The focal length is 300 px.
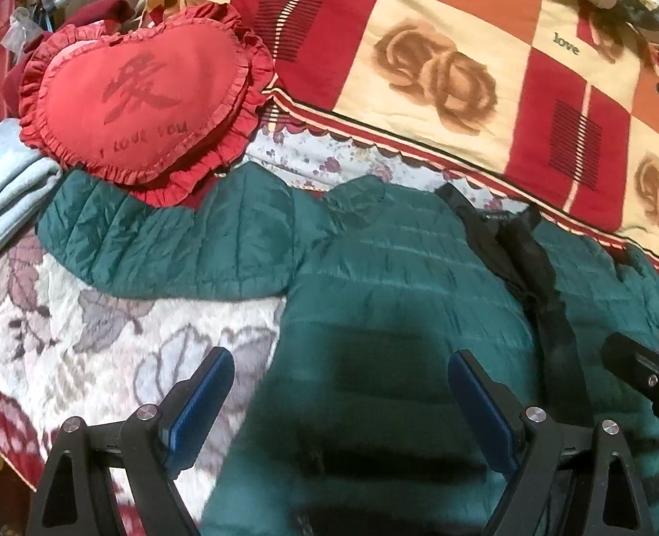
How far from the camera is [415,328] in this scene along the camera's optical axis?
0.678 feet

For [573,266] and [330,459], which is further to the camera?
[573,266]

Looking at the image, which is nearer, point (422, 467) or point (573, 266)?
point (422, 467)

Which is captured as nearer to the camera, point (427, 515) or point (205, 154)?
point (427, 515)

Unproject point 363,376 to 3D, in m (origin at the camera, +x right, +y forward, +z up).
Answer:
(0.022, 0.182, -0.070)

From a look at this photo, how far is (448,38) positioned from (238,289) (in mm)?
461

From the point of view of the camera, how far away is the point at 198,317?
0.253 m

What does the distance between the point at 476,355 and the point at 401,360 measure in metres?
0.057

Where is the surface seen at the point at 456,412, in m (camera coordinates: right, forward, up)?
(0.080, 0.159, -0.091)

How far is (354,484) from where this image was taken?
0.134 m

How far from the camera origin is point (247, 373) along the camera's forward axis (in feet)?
0.663

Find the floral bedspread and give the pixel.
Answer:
(80, 328)

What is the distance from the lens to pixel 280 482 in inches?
5.30

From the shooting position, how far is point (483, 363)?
0.594ft

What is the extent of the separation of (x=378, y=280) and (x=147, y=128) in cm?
36.8

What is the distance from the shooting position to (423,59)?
0.353 m

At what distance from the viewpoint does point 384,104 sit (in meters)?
0.380

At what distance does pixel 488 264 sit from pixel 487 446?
0.774ft
